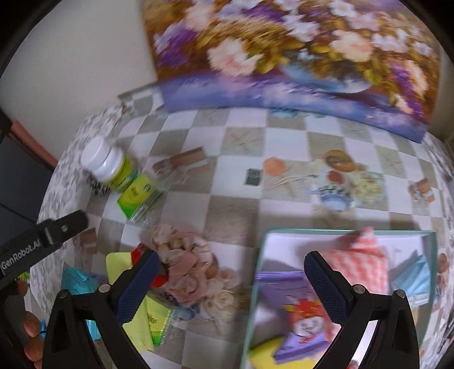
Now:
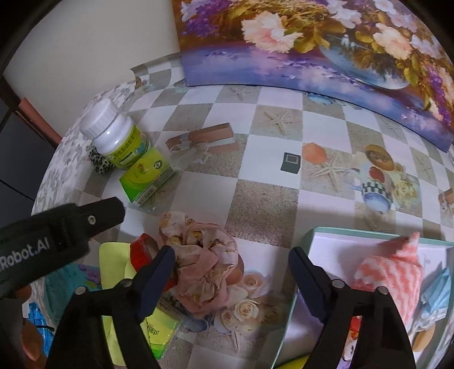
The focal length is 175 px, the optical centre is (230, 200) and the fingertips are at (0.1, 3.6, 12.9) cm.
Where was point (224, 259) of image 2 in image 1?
[201, 258]
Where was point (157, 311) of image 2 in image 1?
[154, 303]
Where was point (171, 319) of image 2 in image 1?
[165, 308]
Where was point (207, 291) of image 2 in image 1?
[191, 284]
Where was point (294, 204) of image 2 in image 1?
[257, 212]
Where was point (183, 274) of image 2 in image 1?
[172, 272]
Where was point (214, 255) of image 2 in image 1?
[193, 256]
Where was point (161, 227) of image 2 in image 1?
[153, 237]
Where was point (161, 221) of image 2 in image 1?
[153, 233]
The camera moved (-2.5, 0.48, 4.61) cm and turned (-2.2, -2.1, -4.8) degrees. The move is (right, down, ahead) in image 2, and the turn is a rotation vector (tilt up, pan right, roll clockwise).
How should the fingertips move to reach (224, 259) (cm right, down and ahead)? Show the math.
Match in image 1: (201, 258)
Lens distortion: small
Corrected for the turn = (201, 258) rotated by (2.2, 2.1, 4.8) degrees = (203, 248)
Shift in x = 203 - 224 = -21 px
Pixels from centre = 203 - 230 = -27 px
Depth = (focal length · move right - pixels from centre · move ahead) / shift = (175 · (-2.5) - (-27) · 4.61) / (-21) = (-437.5 - (-124.47)) / (-21) = -313.03 / (-21) = 14.9 cm
Right of the camera ≈ -0.5 cm
Down from the camera ≈ 5.3 cm
Offset = (right, down, depth) - fingertips = (-0.5, 5.3, 14.9) - (0.1, 3.6, 12.9) = (-0.6, 1.7, 2.0) cm
Would closing now pinch that exact spot? no
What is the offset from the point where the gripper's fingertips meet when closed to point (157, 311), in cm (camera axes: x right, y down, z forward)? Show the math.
Match in image 1: (154, 303)
Lens distortion: large, but it mostly cancels out here
Corrected for the turn = (154, 303) rotated by (2.2, 2.1, 4.8) degrees = (155, 286)
Shift in y = 286 - 311 = -25 px
Pixels from centre = 286 - 200 = 86 px
Depth = (focal length · move down - pixels from centre · move ahead) / shift = (175 · 0.48 - 86 · 4.61) / (-25) = (84 - 396.46) / (-25) = -312.46 / (-25) = 12.5 cm
Right of the camera ≈ -6.6 cm
Down from the camera ≈ 10.1 cm
Offset = (right, down, depth) - fingertips = (-6.6, 10.1, 12.5) - (0.1, 3.6, 12.9) = (-6.7, 6.5, -0.4) cm
Would closing now pinch that exact spot? no
